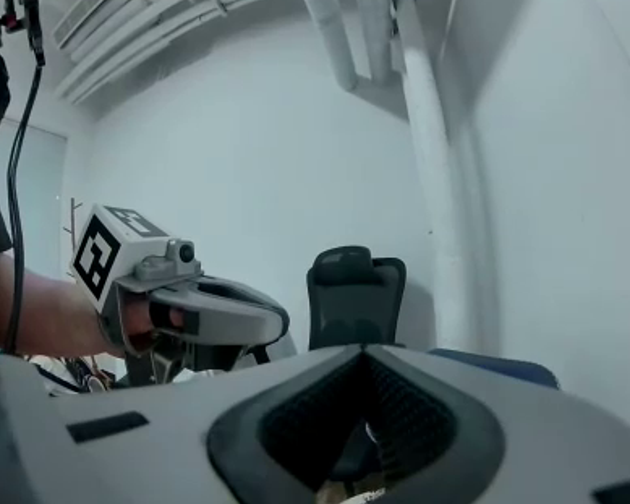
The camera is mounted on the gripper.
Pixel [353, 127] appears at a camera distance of 125 cm.
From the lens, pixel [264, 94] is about 142 cm away.
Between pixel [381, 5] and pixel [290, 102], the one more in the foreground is pixel [381, 5].
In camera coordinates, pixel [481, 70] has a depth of 54 cm.
